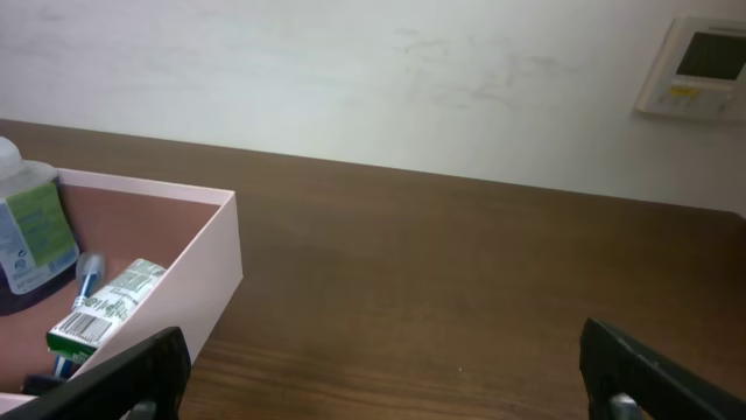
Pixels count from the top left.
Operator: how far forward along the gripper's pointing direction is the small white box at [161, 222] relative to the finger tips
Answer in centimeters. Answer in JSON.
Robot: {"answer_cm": 22.6}
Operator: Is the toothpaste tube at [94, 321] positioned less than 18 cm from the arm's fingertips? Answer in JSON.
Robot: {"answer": false}
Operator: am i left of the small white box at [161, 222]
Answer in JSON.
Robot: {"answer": false}
